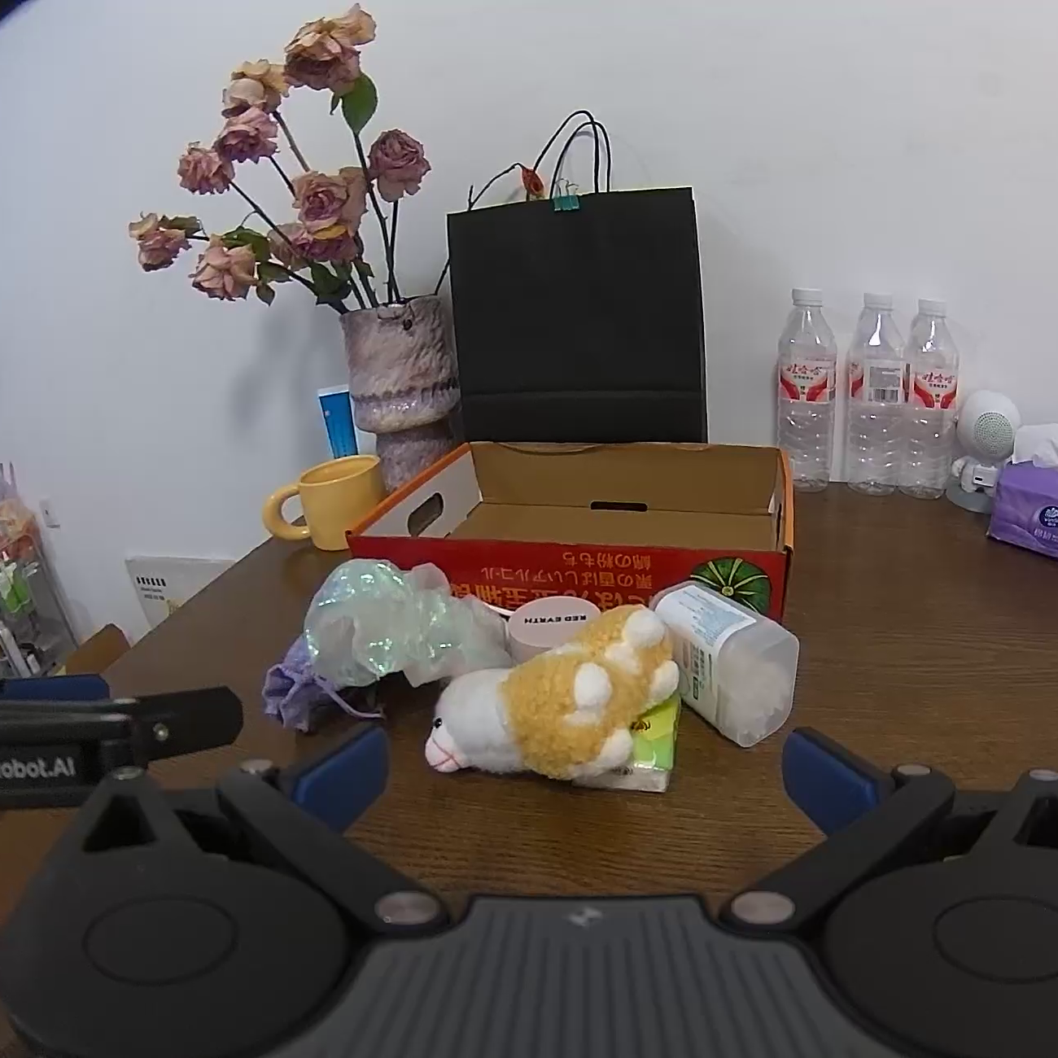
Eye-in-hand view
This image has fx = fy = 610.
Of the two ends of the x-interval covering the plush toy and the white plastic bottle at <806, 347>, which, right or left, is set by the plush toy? Left.
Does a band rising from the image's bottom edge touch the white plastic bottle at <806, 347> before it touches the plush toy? No.
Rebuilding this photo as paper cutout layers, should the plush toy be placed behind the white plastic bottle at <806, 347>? No.
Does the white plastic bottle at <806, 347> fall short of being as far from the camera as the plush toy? No.
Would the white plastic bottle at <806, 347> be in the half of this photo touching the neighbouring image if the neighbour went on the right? Yes.
